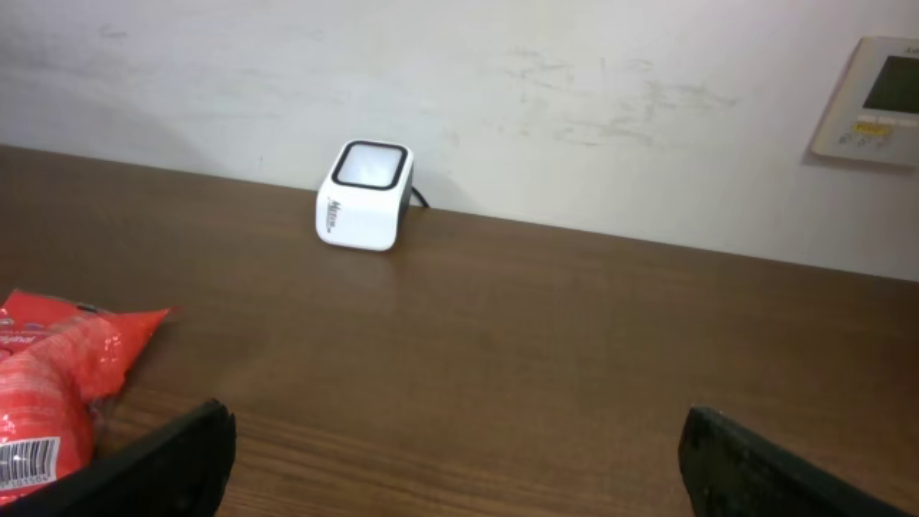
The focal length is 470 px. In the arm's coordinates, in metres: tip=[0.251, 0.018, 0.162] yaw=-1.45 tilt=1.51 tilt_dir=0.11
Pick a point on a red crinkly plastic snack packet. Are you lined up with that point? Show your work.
Red crinkly plastic snack packet: pixel (72, 345)
Where the gripper would land if lowered vertically: below the picture
Error right in the picture ≈ -0.224 m
Error up in the picture ≈ 0.154 m
Picture right, in the arm's axes = (cos(yaw), sin(yaw)) = (cos(-1.45), sin(-1.45)) = (0.121, -0.993)
Picture up, in the arm's axes = (-sin(yaw), cos(yaw)) = (0.993, 0.121)
Move = error right * picture right + error up * picture up = -0.224 * (0.121, -0.993) + 0.154 * (0.993, 0.121) = (0.126, 0.241) m
New position = tip + move = (0.251, 0.018) + (0.126, 0.241) = (0.377, 0.259) m
Distance to move = sqrt(0.126^2 + 0.241^2) = 0.272 m
Lined up (within 0.02 m)? 0.272 >= 0.02, so no
